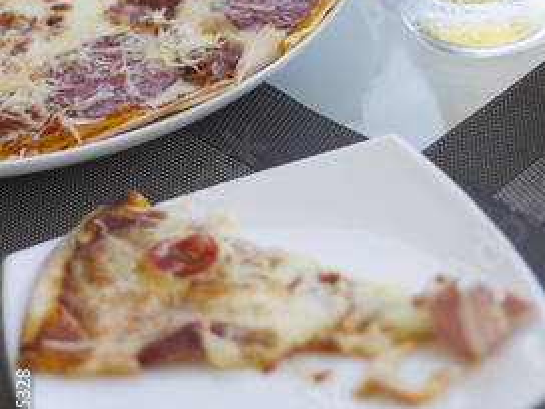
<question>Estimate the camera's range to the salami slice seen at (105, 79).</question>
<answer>The salami slice seen at (105, 79) sits about 0.759 m away.</answer>
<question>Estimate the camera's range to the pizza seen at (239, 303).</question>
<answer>The pizza seen at (239, 303) sits about 0.624 m away.</answer>
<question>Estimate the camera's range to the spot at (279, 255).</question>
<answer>The spot at (279, 255) sits about 0.641 m away.</answer>
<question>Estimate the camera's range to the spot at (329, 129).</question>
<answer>The spot at (329, 129) sits about 0.737 m away.</answer>
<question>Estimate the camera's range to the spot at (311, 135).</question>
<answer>The spot at (311, 135) sits about 0.737 m away.</answer>
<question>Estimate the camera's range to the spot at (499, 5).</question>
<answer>The spot at (499, 5) sits about 0.757 m away.</answer>
